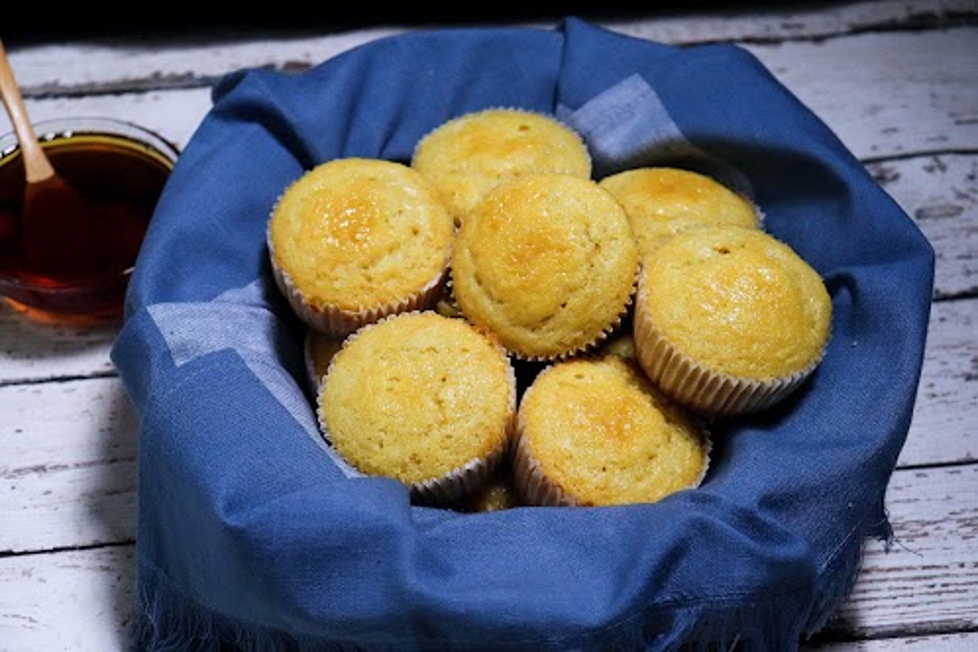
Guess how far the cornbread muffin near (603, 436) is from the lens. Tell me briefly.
668 millimeters or so.
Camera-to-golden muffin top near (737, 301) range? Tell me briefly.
It's about 678 millimeters away.
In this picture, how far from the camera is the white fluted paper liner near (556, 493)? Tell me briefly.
It's about 663 millimeters away.
